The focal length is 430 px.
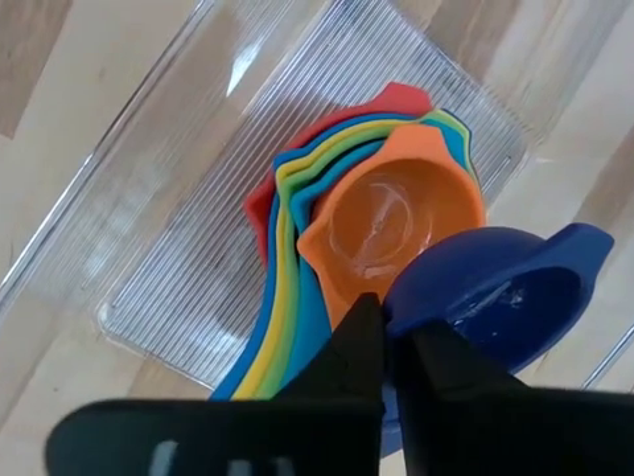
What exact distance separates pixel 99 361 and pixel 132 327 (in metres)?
0.023

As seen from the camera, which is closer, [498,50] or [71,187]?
[71,187]

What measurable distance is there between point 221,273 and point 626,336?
26.1cm

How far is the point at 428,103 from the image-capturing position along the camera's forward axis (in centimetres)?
14.6

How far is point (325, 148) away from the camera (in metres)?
0.138

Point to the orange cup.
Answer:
(390,225)

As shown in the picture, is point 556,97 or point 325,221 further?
point 556,97

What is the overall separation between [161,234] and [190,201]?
20 millimetres

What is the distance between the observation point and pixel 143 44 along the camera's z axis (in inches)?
7.16

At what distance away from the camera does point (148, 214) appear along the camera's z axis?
19.8 cm

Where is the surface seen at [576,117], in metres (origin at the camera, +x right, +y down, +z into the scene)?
(0.142, -0.066, 0.227)

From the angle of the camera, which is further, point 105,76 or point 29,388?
point 29,388

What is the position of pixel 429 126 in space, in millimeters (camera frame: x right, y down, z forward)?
(37, -36, 137)

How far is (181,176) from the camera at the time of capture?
7.75 inches

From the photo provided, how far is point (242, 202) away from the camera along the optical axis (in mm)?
205

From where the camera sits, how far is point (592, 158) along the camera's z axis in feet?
0.771

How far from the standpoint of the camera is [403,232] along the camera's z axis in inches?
6.17

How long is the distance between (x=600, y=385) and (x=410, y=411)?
275 millimetres

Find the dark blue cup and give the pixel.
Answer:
(511,298)
